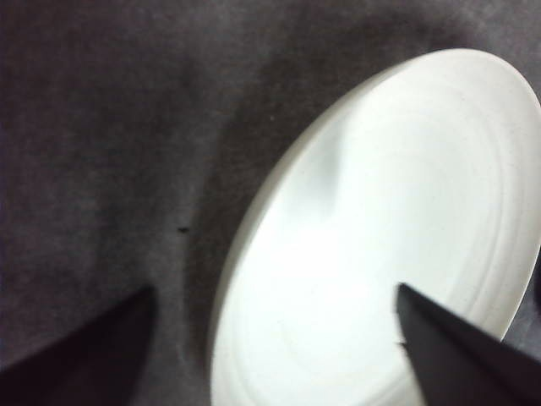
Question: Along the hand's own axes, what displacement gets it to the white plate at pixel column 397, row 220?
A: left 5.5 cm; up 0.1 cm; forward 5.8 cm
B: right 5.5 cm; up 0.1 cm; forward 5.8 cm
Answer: B

